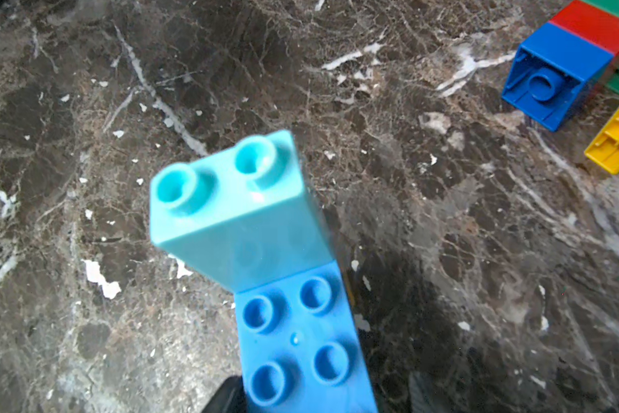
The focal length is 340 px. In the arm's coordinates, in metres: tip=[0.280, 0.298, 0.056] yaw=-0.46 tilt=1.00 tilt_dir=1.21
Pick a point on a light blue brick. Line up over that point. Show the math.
Light blue brick: at (231, 212)
Spot straight below the gripper: (322, 391)
Offset right in the picture ≈ -0.009 m
Offset up in the picture ≈ 0.026 m
Picture right, in the arm's axes = (cos(yaw), sin(yaw)) = (cos(-0.46), sin(-0.46)) = (0.896, -0.444)
Picture up, in the arm's axes = (-sin(yaw), cos(yaw)) = (0.444, 0.896)
Move = offset right × picture right + offset up × picture up = -0.009 × (0.896, -0.444) + 0.026 × (0.444, 0.896) = (0.003, 0.027) m
Target = tip + move = (0.280, 0.298) + (0.003, 0.027) = (0.283, 0.325) m
Length of the move = √(0.003² + 0.027²) = 0.027 m
Lined up before the move (within 0.02 m)? 0.027 ≥ 0.02, so no
